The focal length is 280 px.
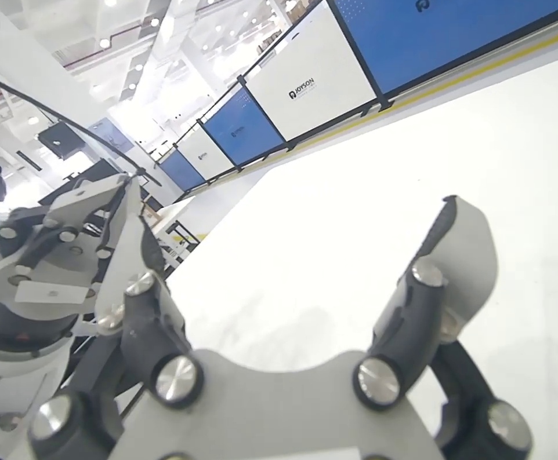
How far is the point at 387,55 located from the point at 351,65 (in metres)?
0.312

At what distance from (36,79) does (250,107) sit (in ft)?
14.113

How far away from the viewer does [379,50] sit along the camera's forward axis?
1.993 meters

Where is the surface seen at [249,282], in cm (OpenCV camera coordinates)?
(-4.2, 7.8, 42.4)

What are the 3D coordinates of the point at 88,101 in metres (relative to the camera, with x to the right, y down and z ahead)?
(-3.657, -2.523, 4.864)

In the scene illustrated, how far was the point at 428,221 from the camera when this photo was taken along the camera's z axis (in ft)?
0.905

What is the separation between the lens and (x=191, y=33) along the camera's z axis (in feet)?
18.735

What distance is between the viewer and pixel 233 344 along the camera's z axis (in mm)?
339

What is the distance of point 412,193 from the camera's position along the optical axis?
1.065ft

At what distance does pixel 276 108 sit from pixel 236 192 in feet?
3.718

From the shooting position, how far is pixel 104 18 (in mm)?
5137

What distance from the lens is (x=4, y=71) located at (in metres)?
4.200

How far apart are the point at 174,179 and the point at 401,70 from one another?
15.779 feet

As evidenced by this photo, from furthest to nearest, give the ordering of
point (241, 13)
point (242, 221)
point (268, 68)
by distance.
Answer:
point (241, 13)
point (268, 68)
point (242, 221)

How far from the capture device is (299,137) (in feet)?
10.422

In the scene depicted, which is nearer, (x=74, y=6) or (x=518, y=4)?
(x=518, y=4)

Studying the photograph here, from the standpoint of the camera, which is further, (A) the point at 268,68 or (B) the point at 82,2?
(B) the point at 82,2

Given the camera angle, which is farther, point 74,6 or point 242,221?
point 74,6

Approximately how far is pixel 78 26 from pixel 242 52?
3.424m

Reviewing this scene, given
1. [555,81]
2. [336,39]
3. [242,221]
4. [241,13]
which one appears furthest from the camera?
[241,13]

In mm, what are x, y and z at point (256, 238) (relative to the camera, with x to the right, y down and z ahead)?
(-39, 12, 522)

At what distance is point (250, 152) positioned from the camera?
12.569 feet

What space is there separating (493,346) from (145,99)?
7414 millimetres
